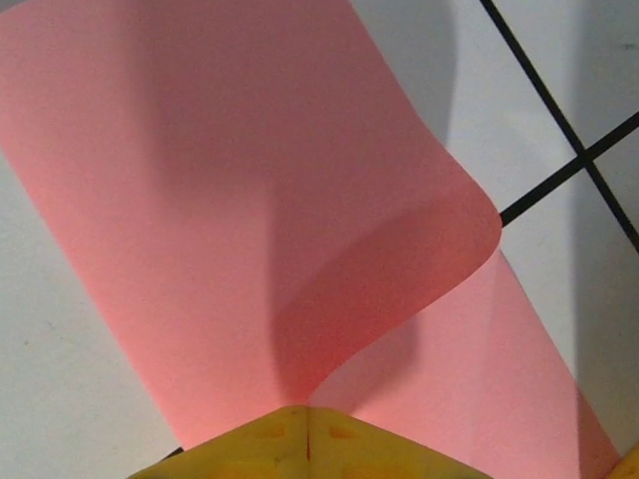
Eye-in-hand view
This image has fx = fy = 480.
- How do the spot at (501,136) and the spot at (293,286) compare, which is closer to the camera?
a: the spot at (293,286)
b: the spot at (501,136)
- a
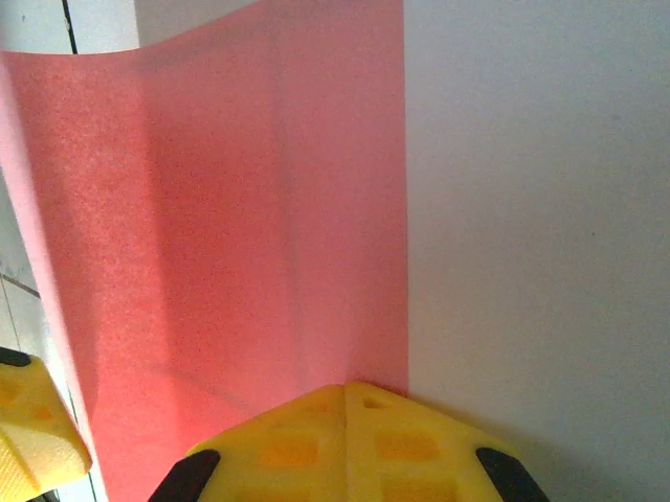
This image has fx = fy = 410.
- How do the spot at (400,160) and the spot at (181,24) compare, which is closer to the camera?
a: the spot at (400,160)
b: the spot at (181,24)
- a
